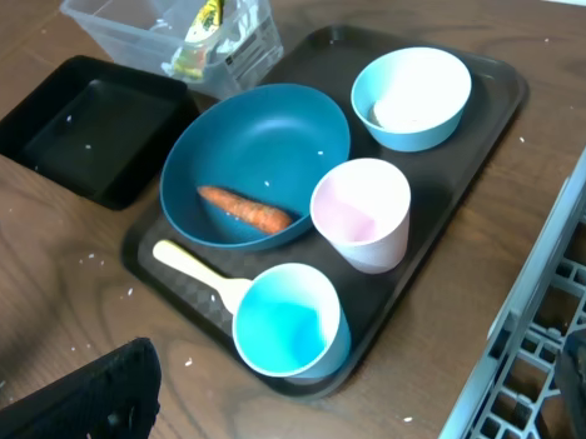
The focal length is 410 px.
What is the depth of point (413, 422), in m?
0.30
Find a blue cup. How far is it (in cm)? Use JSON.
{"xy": [292, 335], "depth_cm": 33.7}
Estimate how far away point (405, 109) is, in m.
0.45
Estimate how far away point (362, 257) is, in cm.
31.6
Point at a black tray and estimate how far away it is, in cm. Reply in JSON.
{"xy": [336, 51], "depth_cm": 53.8}
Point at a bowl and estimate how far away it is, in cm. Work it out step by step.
Position in the image: (258, 149)
Edges: (211, 245), (295, 85)
Apparent size = sqrt((295 - 211)**2 + (245 - 85)**2) = 181 px
Physical size ~ 19.7 cm
Depth = focal length * physical size / apparent size = 410 * 19.7 / 181 = 44.6 cm
